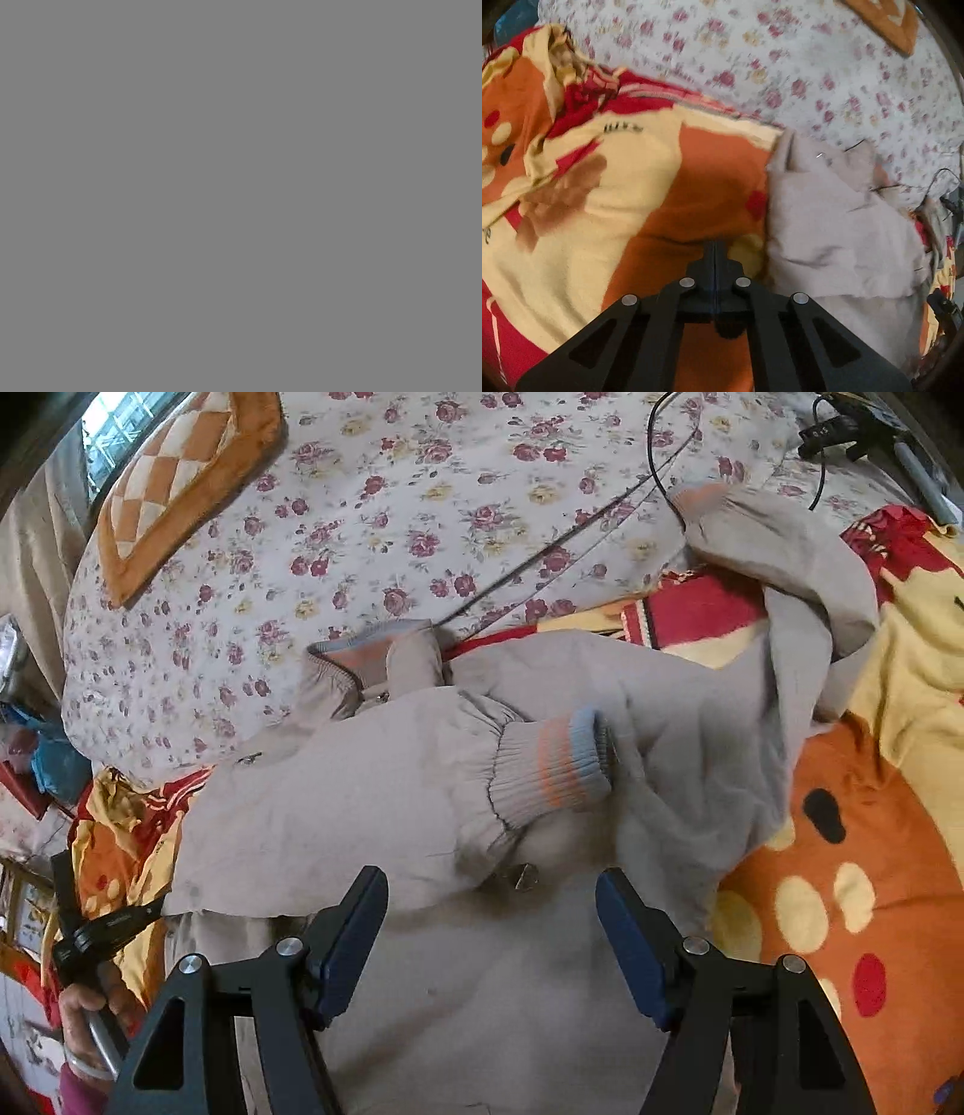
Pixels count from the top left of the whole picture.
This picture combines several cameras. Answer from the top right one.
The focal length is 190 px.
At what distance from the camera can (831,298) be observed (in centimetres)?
11.0

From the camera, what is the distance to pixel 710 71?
0.23 meters

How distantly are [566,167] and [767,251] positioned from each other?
7.65 inches

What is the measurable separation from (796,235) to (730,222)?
5.3 centimetres

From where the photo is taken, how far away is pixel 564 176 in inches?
4.99

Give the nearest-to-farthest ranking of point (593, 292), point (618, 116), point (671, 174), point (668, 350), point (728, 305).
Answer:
1. point (668, 350)
2. point (728, 305)
3. point (593, 292)
4. point (671, 174)
5. point (618, 116)

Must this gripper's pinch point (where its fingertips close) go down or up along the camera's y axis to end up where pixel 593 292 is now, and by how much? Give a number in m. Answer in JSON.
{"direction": "down", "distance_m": 0.029}

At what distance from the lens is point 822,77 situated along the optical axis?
211mm

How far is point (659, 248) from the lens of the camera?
0.12 metres

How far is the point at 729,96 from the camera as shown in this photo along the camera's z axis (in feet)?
0.82

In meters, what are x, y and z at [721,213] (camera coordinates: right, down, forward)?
(0.006, 0.012, 0.148)

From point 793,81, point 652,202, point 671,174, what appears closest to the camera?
point 652,202

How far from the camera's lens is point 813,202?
0.476 ft

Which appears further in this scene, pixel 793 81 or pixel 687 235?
pixel 793 81

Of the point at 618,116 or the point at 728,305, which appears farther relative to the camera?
the point at 618,116

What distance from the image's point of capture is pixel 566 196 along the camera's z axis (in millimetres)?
113

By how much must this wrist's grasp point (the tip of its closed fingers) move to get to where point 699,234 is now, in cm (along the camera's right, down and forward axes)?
(-1.1, -0.8, 0.4)

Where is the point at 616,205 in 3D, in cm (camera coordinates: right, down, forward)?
(-7.3, 0.6, 12.6)

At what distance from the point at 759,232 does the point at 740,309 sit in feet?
0.28

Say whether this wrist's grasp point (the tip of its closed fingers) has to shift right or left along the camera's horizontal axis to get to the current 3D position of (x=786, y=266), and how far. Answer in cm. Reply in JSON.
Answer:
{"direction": "right", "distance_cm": 4.9}

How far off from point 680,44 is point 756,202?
0.26 m

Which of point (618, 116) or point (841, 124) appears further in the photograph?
point (841, 124)

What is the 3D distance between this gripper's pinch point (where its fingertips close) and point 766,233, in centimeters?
4.6

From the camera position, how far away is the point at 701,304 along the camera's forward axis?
0.222ft

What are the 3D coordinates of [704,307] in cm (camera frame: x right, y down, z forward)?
(-0.4, 4.4, 6.6)

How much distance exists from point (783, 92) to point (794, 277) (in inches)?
9.82
